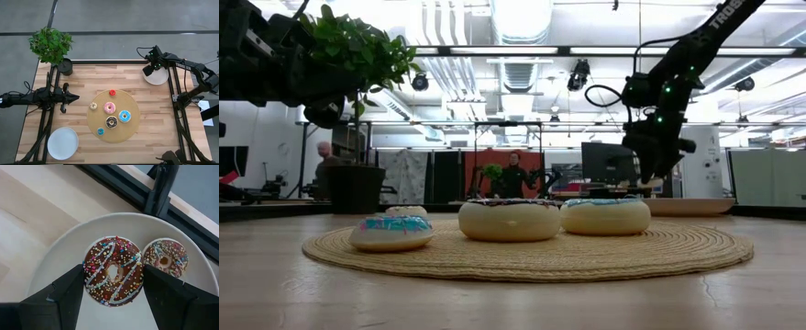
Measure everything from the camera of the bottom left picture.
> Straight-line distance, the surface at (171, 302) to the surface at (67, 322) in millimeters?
52 mm.
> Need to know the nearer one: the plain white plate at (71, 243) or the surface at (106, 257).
The surface at (106, 257).
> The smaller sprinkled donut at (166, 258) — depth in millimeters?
162 mm.
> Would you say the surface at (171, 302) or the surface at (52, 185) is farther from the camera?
The surface at (52, 185).
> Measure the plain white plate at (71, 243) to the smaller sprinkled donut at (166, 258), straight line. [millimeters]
101 mm.
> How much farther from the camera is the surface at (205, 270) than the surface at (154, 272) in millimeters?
65 mm.
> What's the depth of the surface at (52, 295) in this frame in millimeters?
62 mm.
